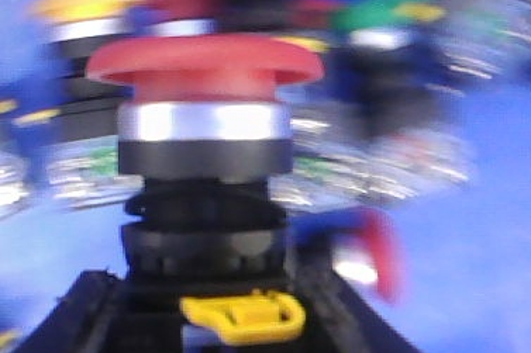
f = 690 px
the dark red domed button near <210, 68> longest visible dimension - 38 millimeters
